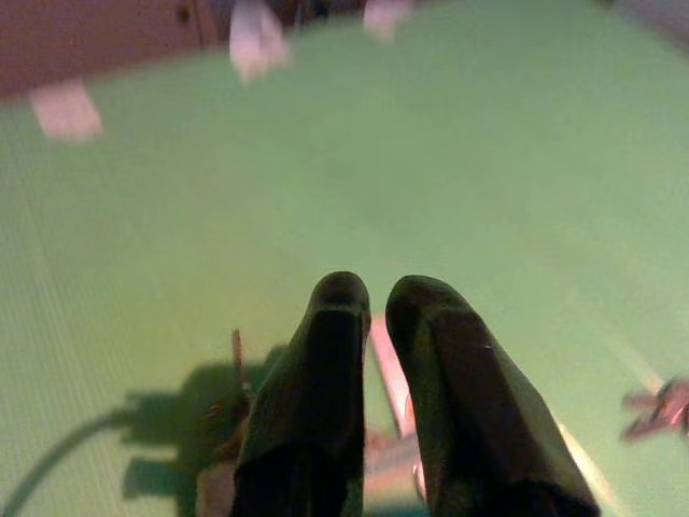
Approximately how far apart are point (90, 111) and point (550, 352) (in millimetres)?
304

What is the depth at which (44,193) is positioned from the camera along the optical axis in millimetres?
238

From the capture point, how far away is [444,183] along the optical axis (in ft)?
0.887

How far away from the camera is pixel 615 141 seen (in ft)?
1.024

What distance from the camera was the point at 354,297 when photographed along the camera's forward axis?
0.270 ft

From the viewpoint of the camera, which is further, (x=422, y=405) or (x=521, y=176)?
(x=521, y=176)

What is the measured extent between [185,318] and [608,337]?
0.709 feet

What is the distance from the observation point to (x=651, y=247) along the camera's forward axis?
264 mm

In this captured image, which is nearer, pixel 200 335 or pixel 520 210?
pixel 200 335

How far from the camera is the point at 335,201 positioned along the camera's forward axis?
0.253 m

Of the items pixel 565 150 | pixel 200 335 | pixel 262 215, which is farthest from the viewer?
pixel 565 150

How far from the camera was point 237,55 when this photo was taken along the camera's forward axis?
1.032 ft

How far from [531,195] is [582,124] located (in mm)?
94

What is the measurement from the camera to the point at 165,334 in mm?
203

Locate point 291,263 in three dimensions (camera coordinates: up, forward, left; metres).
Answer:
(-0.002, 0.229, 0.029)

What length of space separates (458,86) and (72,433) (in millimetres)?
316

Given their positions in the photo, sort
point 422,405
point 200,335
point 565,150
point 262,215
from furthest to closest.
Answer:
point 565,150 > point 262,215 > point 200,335 > point 422,405

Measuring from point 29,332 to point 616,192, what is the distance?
34.1 centimetres

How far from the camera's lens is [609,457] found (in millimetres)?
198

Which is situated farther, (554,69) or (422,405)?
(554,69)

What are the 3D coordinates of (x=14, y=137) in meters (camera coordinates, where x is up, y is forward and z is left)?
(0.073, 0.257, 0.196)

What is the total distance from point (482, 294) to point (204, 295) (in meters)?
0.143

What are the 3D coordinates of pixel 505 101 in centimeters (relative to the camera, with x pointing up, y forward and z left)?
(11.8, 32.2, -11.7)
